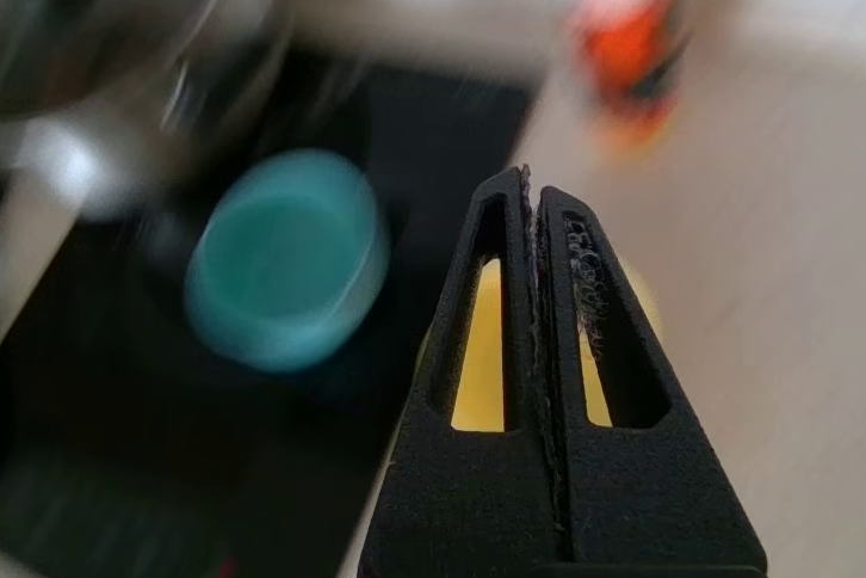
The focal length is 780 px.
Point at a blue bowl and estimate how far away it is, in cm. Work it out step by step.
Location: (289, 259)
Endpoints: (238, 364), (344, 158)
Apparent size = √((344 - 238)² + (364 - 158)²) = 232 px
Actual size ≈ 15.8 cm
Depth = focal length × actual size / apparent size = 780 × 15.8 / 232 = 53.1 cm
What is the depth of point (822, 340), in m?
0.43
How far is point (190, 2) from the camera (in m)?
0.50
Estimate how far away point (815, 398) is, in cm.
42.2
